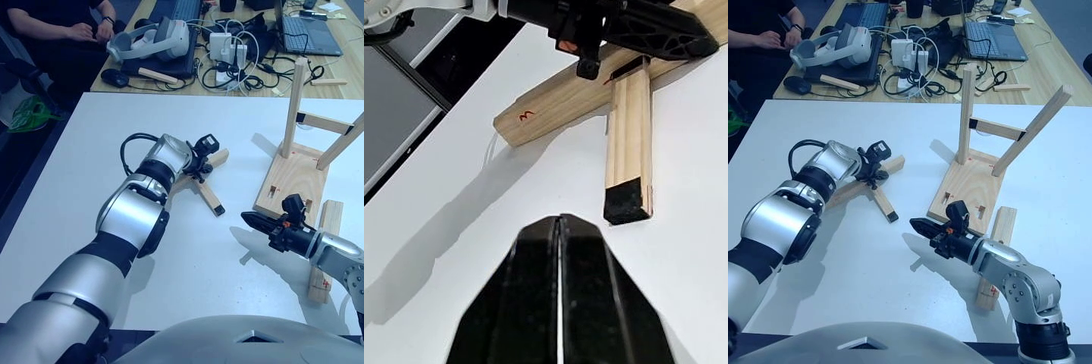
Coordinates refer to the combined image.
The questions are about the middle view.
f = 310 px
range to the short crossbar at 627,139 (centimetres): 20
true width of the short crossbar at 627,139 (centimetres): 3
